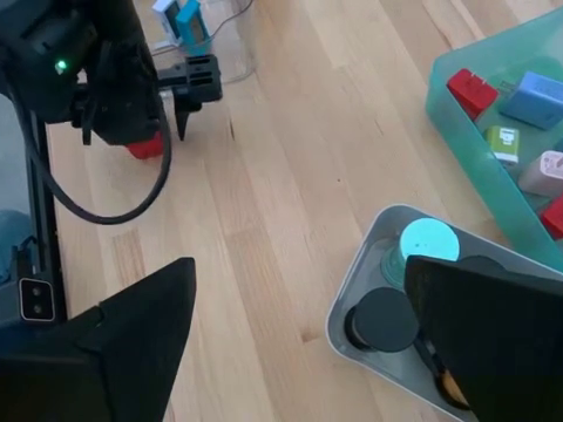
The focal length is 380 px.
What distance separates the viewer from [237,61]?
0.493m

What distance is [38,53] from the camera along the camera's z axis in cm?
24.0

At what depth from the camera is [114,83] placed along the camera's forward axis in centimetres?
32.5

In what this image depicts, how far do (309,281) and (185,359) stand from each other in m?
0.147

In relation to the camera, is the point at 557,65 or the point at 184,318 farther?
the point at 557,65

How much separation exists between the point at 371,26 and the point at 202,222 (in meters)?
0.332

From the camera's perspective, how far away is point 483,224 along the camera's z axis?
0.401 meters

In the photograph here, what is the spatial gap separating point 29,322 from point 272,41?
1.406 feet

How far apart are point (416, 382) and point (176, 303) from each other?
0.338 m

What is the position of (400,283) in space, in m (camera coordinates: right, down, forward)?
(0.111, 0.067, 0.358)

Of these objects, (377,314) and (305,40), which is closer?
(377,314)

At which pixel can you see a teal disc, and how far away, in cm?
[429,239], 29.9 cm

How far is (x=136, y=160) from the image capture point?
461 millimetres

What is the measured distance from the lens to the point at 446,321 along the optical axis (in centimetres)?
8.9

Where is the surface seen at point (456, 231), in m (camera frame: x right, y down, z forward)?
(0.148, 0.017, 0.326)

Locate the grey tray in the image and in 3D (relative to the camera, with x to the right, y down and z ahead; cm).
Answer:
(373, 260), at (9.4, 5.1, 39.5)

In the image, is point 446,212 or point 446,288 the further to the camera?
point 446,212

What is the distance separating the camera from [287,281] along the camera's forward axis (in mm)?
399

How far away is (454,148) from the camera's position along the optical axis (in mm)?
421
